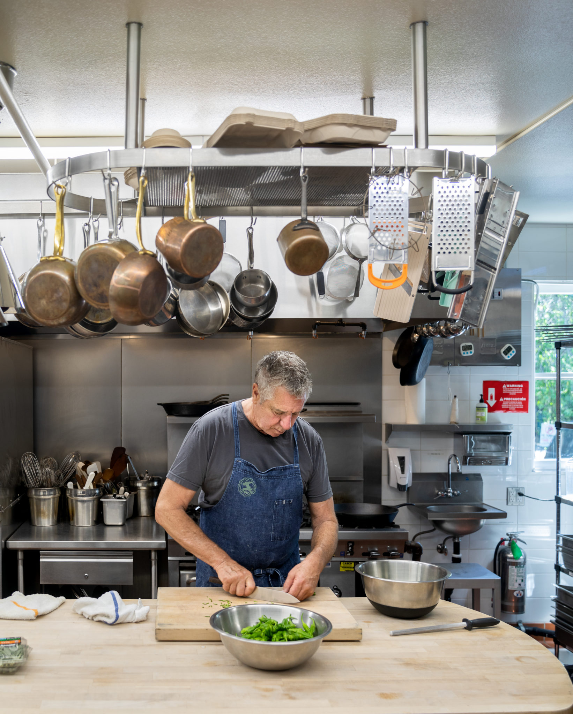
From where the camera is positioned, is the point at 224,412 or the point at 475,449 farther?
the point at 475,449

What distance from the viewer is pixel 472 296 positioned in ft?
7.43

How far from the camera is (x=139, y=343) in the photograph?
175 inches

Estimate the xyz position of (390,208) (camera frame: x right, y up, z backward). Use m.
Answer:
(0.32, 0.45, -1.96)

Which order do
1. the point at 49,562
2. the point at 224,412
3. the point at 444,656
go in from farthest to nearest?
the point at 49,562 → the point at 224,412 → the point at 444,656

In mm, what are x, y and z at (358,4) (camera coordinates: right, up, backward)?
(256, 1254, -2271)

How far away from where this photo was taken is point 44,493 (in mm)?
3867

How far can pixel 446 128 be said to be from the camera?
11.8 ft

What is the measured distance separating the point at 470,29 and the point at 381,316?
3.77 feet

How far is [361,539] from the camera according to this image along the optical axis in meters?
3.71

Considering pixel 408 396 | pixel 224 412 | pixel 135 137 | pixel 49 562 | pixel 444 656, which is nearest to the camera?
pixel 444 656

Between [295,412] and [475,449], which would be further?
[475,449]

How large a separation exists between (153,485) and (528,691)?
9.48 ft

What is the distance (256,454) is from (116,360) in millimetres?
2254

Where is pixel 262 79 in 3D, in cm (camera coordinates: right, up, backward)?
(-11, 128, -295)

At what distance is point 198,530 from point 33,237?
2.13 meters

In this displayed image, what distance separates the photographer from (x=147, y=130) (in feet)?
11.9

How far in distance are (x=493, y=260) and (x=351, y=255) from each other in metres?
0.79

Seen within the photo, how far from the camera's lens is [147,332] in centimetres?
431

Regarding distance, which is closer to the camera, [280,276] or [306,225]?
[306,225]

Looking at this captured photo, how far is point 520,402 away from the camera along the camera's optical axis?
483 centimetres

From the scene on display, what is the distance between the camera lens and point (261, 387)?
238cm

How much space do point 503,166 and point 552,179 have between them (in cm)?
43
